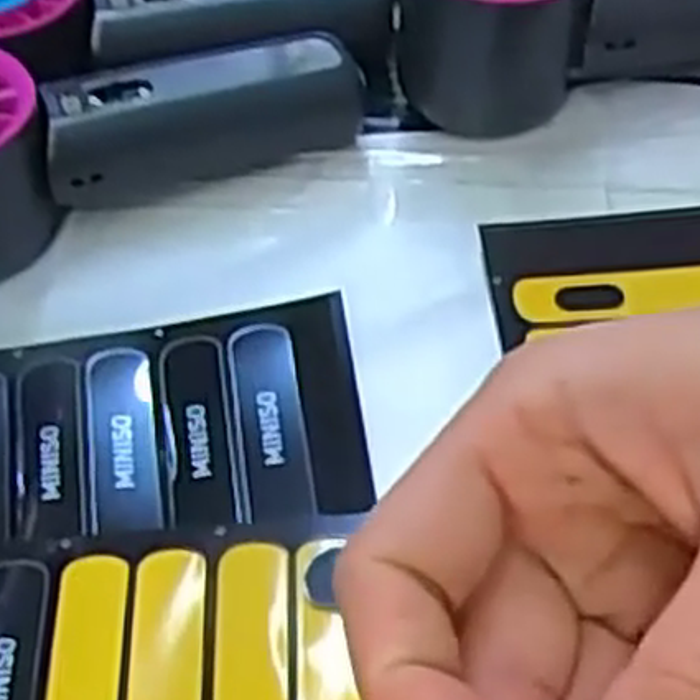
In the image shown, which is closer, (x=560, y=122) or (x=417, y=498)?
(x=417, y=498)

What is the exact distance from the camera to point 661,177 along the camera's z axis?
1.247 feet

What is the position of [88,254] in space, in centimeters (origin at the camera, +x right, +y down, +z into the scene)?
(-8.0, -2.9, 37.3)

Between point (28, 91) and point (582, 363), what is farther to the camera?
point (28, 91)

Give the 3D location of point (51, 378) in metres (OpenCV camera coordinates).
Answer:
(-0.081, 0.008, 0.331)

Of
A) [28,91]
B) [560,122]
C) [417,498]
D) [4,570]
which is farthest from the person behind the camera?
[560,122]

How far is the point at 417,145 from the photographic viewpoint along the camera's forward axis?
0.397m

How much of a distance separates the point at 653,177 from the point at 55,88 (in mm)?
184

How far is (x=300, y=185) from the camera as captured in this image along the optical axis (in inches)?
15.13

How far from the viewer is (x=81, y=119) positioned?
1.205 feet

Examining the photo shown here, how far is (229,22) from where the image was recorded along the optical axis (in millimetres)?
418

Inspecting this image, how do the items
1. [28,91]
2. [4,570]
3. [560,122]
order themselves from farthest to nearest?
[560,122] > [28,91] > [4,570]

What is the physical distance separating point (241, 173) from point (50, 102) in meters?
0.061

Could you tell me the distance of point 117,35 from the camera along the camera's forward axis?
1.330 feet

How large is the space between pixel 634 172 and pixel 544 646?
0.231 m

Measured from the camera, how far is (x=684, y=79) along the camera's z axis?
413 mm

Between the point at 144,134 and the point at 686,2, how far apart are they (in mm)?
176

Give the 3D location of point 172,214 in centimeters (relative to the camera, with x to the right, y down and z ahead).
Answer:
(-5.5, -4.1, 37.8)

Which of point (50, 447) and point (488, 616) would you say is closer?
point (488, 616)

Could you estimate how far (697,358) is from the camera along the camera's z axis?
172mm

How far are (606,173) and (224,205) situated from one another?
0.118 metres

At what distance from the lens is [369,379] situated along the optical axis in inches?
15.05
